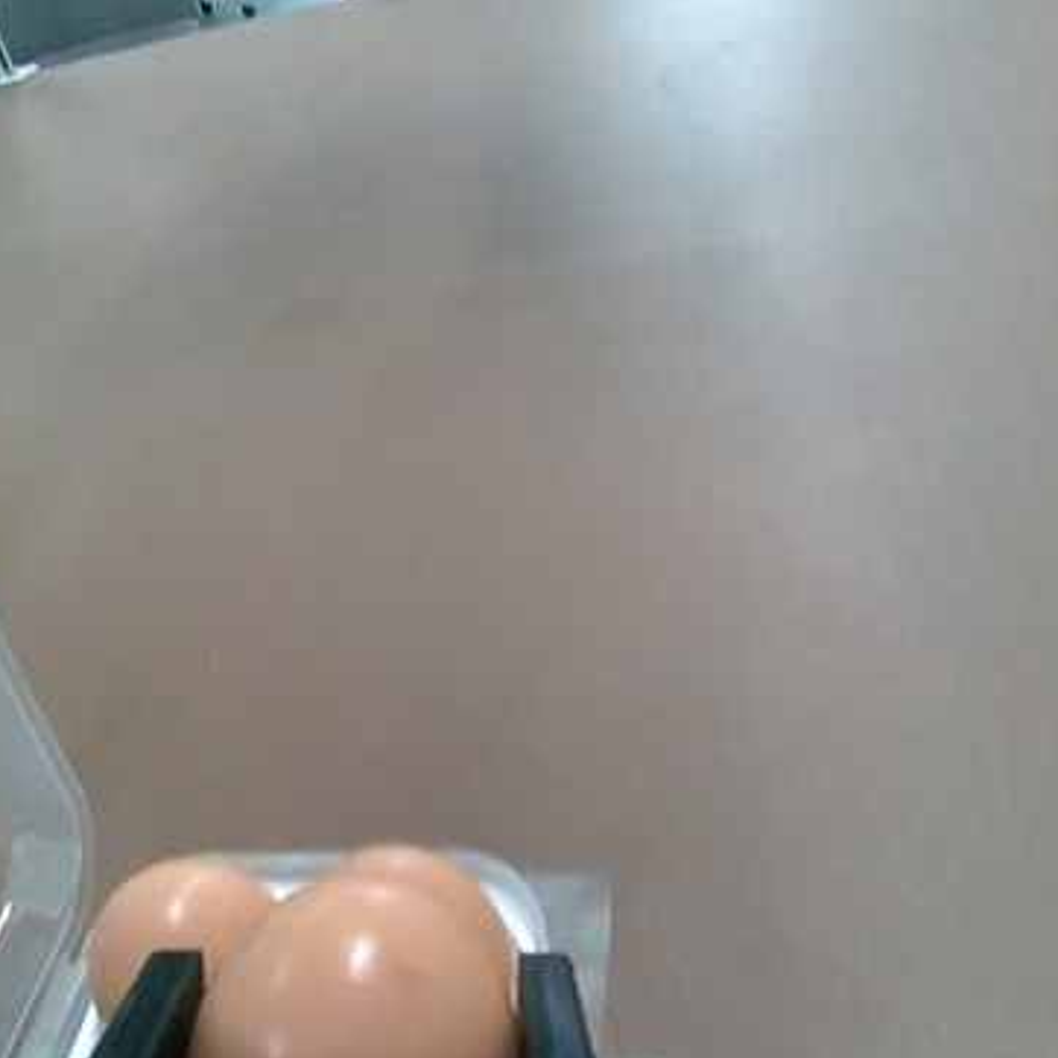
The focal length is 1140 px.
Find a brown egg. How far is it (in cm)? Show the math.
Position in the image: (188, 901)
Edge pixels: (88, 955), (267, 892)
Span in the image = √((267 - 88)² + (955 - 892)²) = 190 px
Real span ≈ 3.6 cm
Distance = focal length · real span / span in the image = 1140 · 3.6 / 190 = 21.6 cm
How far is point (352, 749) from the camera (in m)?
0.323
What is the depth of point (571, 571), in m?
0.364
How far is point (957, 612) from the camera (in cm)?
31.3
